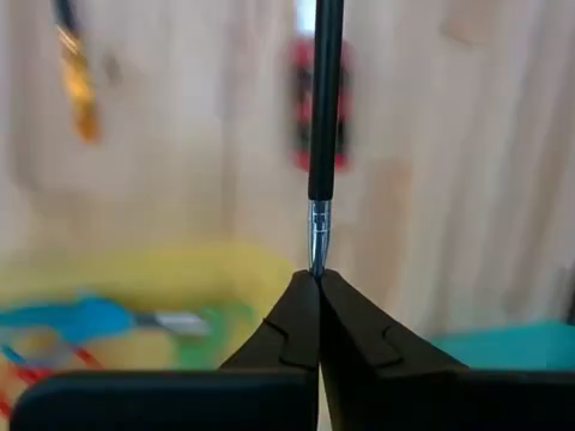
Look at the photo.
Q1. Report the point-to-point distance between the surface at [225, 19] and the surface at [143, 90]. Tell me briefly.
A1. Around 6.2 cm, point to point.

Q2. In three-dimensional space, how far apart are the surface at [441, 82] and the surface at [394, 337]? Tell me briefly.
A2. About 26.6 cm, straight-line.

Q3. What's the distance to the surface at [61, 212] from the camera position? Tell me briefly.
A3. About 21.5 cm from the camera.

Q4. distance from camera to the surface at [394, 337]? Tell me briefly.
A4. About 6.8 cm.

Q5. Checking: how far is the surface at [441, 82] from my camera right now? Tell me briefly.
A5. Roughly 28.7 cm from the viewpoint.

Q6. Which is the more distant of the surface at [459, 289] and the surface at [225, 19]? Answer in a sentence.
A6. The surface at [459, 289] is the more distant one.

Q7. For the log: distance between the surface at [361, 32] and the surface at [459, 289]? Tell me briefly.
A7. Roughly 23.3 cm.

